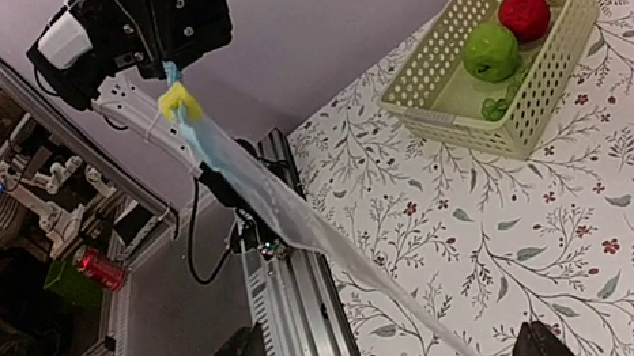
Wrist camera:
Does the green apple at [491, 57] measure wider than 5 cm across? Yes or no? yes
distance the pale green basket at [433, 95] and the green apple at [491, 57]
Report lengths in cm. Digits only. 12.2
Which is farther out, the pale green basket at [433, 95] or the green apple at [491, 57]? pale green basket
